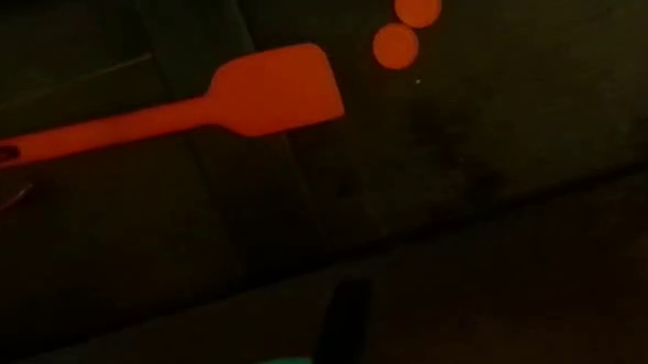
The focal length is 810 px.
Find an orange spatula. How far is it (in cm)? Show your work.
Location: (271, 95)
Edge pixels: (5, 154), (334, 77)
Apparent size = sqrt((334 - 5)**2 + (154 - 77)**2) = 338 px
Actual size ~ 24.8 cm
Distance = focal length * actual size / apparent size = 810 * 24.8 / 338 = 59.4 cm
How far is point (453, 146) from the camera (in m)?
0.602
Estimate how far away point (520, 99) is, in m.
0.590
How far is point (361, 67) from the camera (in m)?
0.575
